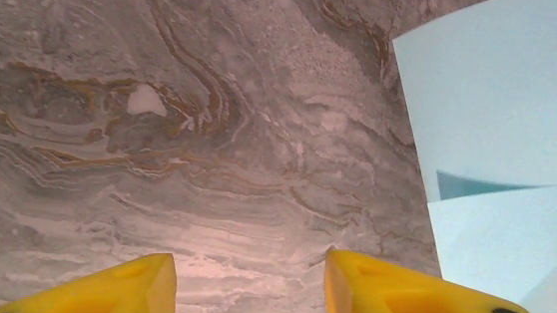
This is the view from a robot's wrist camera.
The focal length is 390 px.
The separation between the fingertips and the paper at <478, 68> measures twenty centimetres.
